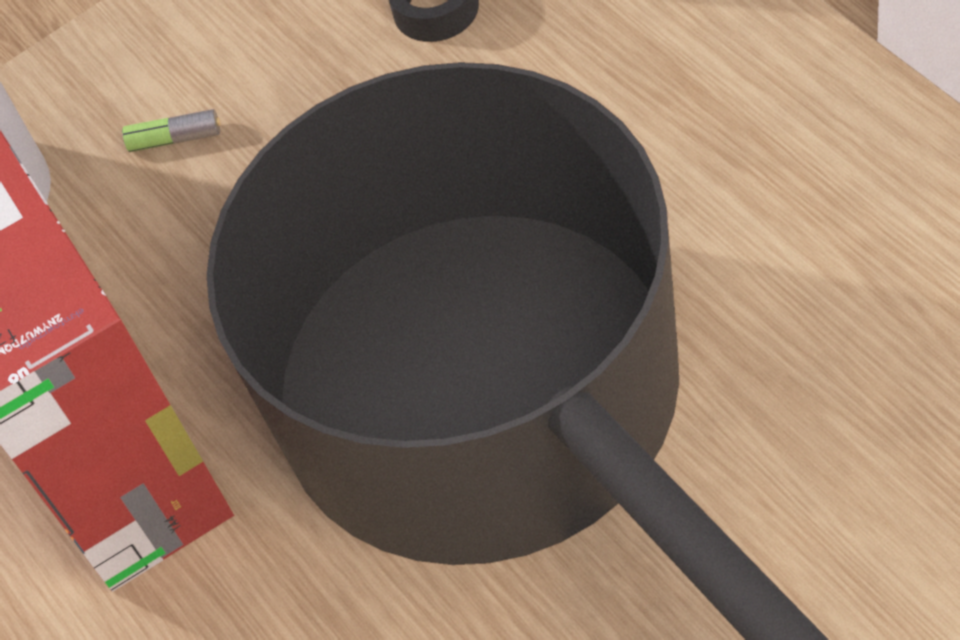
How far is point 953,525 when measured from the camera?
32.13 inches

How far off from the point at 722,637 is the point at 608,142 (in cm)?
22.3

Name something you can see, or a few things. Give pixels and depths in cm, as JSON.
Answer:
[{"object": "pot", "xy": [468, 320], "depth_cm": 90.9}]

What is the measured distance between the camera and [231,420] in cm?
90.4

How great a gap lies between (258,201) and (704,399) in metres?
0.225

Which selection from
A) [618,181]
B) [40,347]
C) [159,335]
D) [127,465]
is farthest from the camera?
[159,335]

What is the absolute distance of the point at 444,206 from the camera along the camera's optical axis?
36.76 inches

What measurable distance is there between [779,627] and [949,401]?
0.234 m

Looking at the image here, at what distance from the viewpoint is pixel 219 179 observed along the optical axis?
98.7 centimetres

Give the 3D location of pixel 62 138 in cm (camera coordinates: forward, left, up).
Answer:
(102.0, 22.7, 9.9)

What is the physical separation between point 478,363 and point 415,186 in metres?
0.094

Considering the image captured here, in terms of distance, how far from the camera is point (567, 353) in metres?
0.890

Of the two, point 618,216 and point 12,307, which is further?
point 618,216

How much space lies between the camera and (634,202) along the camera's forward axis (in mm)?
852

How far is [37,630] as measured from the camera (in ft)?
2.815

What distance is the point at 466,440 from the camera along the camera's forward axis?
74.4cm

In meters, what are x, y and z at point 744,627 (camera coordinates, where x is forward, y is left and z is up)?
(0.664, -0.094, -0.109)

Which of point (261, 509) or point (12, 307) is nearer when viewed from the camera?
point (12, 307)
